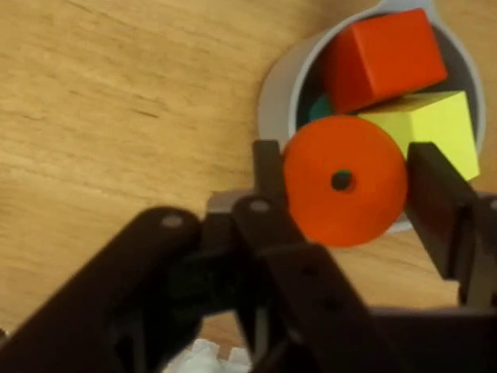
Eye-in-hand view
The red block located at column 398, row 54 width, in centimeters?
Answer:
Probably around 3.1 cm.
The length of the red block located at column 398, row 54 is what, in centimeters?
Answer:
It's 4.5 cm long.
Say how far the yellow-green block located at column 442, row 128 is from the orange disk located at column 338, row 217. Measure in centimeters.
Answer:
Somewhere around 7.8 cm.
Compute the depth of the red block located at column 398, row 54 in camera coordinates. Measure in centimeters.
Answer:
Depth: 21.1 cm.
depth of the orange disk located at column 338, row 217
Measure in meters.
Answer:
Approximately 0.164 m.
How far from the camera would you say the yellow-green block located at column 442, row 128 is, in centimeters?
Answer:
Its depth is about 22.1 cm.
